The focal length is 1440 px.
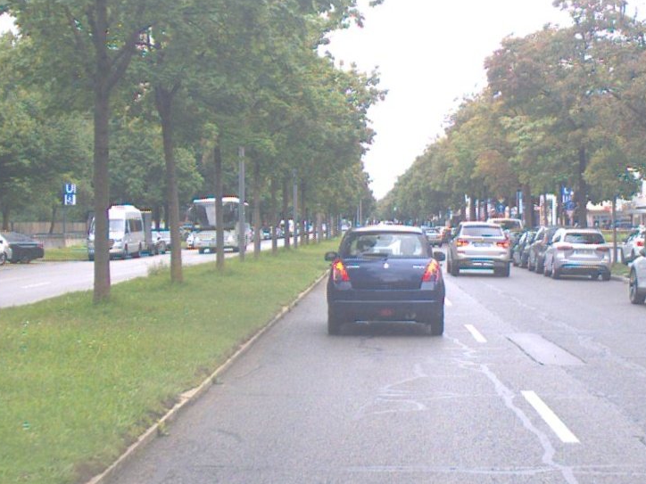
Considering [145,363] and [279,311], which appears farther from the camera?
[279,311]

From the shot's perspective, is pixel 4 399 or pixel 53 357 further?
pixel 53 357

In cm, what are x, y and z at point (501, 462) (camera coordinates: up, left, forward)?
(-136, -116, 932)

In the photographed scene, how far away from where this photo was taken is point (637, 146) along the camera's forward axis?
42.4 meters

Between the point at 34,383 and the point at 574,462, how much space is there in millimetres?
4739

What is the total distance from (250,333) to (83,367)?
487 cm

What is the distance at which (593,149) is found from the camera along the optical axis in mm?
59760

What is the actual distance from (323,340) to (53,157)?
63199mm

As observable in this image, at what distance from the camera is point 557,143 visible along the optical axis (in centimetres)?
5704

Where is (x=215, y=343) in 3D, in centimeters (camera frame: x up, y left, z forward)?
(-104, 115, 1564)

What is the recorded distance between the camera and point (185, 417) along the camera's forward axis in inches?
460

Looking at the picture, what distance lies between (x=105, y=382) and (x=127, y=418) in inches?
75.2

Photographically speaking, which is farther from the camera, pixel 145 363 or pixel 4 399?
pixel 145 363

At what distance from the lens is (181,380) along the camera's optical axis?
13.0 metres

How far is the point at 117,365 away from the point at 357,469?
4966mm

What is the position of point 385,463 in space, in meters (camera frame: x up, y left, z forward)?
(-1.38, -0.41, 9.48)

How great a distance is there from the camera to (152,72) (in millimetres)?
27263

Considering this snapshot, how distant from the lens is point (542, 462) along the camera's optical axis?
9450mm

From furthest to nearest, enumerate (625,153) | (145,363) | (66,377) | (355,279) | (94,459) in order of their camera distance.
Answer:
(625,153) > (355,279) > (145,363) > (66,377) > (94,459)

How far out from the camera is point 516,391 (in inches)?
517

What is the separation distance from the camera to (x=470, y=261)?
145ft

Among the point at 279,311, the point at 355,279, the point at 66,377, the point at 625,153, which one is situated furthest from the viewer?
the point at 625,153

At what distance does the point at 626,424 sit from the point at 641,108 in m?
33.9
